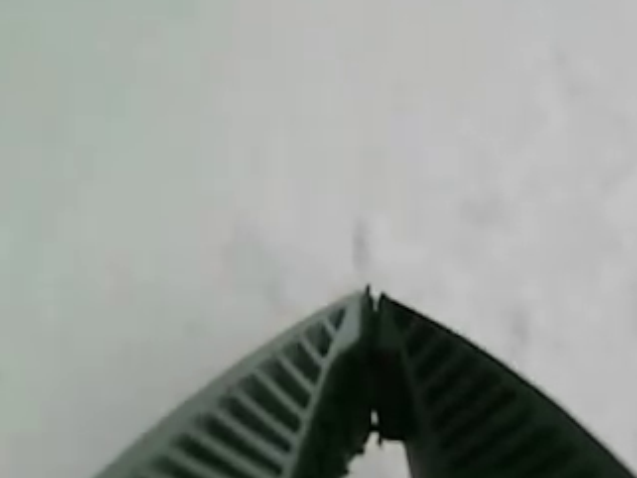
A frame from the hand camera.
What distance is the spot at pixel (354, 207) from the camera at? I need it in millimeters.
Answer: Approximately 256 mm.
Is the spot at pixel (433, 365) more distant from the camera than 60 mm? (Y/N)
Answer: Y.
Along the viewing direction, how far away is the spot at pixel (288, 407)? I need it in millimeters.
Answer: Approximately 109 mm.
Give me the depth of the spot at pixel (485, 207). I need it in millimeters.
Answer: Approximately 237 mm.
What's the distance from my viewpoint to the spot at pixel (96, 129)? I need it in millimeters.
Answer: Approximately 319 mm.
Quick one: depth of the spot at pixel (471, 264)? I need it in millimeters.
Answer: Approximately 230 mm.
